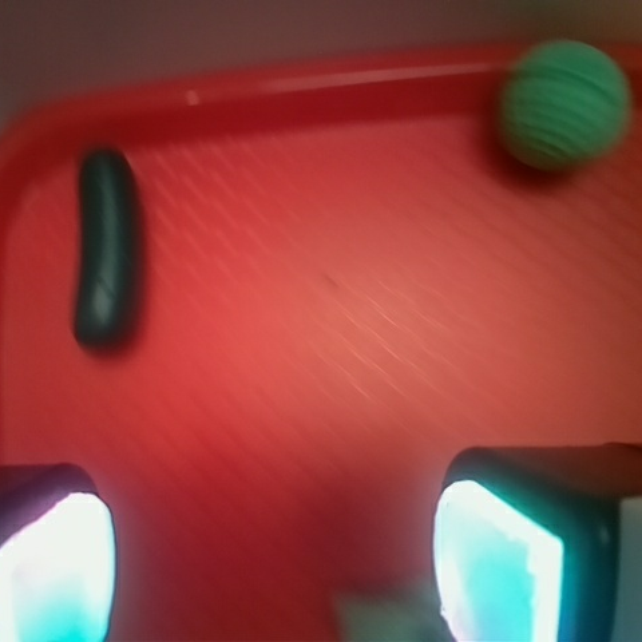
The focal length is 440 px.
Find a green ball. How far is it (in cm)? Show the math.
Pixel: (565, 102)
Edge pixels: (499, 105), (631, 105)
Apparent size = 631 − 499 = 132 px
Real size ≈ 4.2 cm
Distance = focal length × real size ÷ apparent size = 440 × 4.2 ÷ 132 = 14.0 cm
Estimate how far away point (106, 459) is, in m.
0.161
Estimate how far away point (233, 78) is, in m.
0.168
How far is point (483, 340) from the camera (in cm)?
15.1
